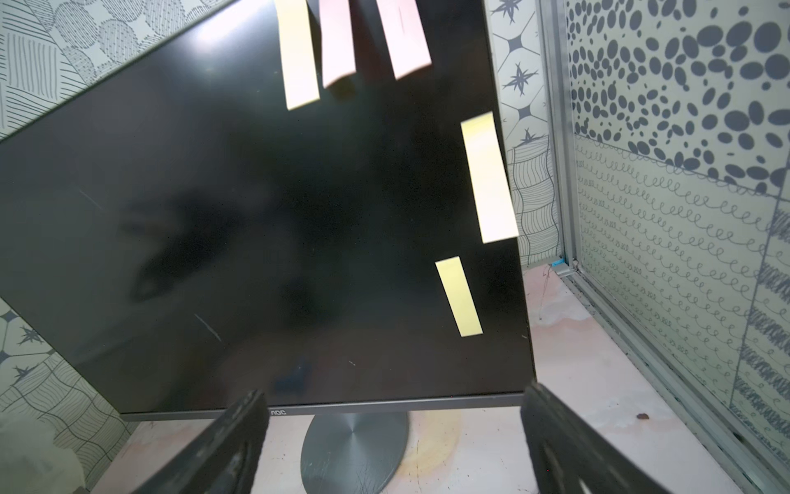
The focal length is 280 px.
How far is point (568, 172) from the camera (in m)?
0.56
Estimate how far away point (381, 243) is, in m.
0.22
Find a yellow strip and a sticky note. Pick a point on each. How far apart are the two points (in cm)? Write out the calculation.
Yellow strip: pixel (300, 79), depth ≈ 15.0 cm
Sticky note: pixel (484, 157), depth ≈ 17.2 cm
Difference in the image plane ≈ 11.2 cm
Depth difference = 17.2 - 15.0 = 2.2 cm
Distance = sqrt(difference in the image plane^2 + depth difference^2) = sqrt(11.2^2 + 2.2^2) = 11.4 cm
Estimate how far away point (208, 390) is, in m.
0.36
